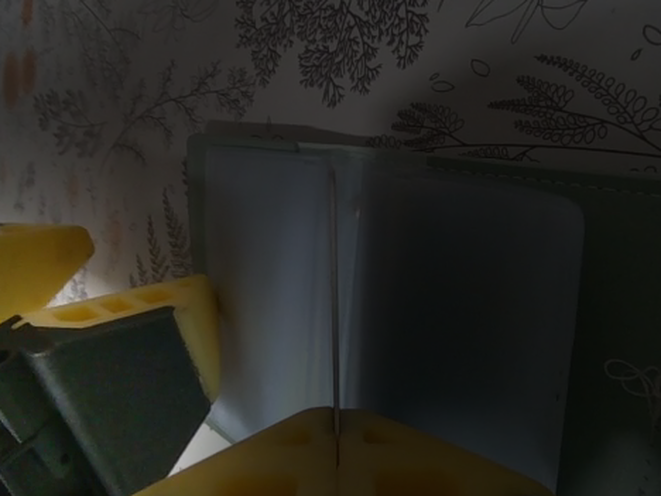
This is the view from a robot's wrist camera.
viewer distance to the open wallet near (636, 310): 9.7 cm
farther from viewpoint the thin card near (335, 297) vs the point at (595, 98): The thin card near (335, 297)
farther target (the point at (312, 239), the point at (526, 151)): The point at (312, 239)
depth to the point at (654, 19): 9.5 cm
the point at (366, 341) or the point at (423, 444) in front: The point at (423, 444)
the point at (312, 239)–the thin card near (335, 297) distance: 1.9 cm
